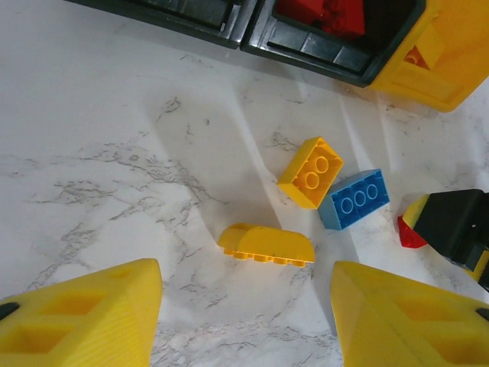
1. Which side of the blue lego seen at (359, 195) would I tap, right or left as seen in the image, to move it closer to the curved yellow lego seen at (245, 241)?
right
2. To check whether a tray fits between them, you run a ruler from the curved yellow lego seen at (245, 241) toward the blue lego seen at (359, 195). Which way in the picture does it point, left or right?
right
